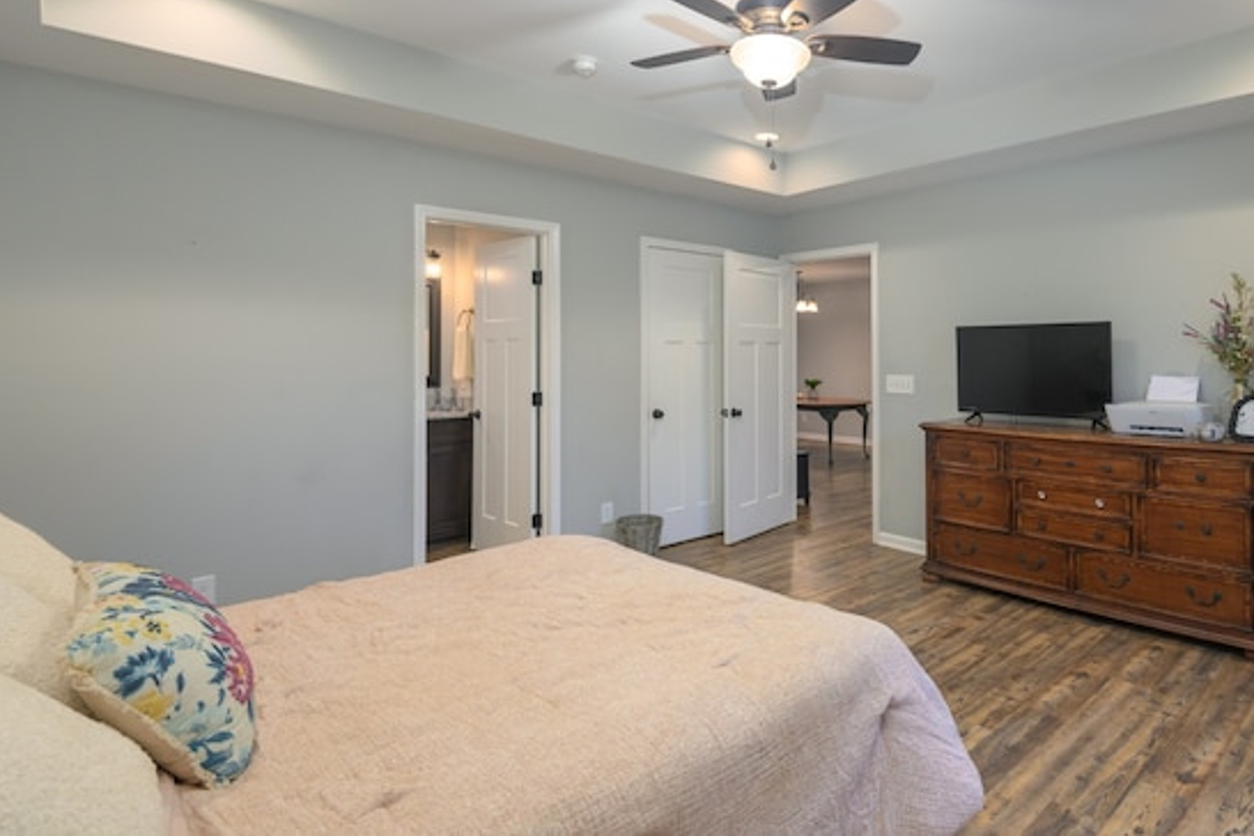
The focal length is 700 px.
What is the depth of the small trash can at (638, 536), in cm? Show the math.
Endpoints: (614, 533), (662, 533)
Actual span ≈ 29.7 cm
Span in pixels = 662 - 614 = 48 px
Depth = focal length · actual span / span in pixels = 700 · 29.7 / 48 = 433.1 cm
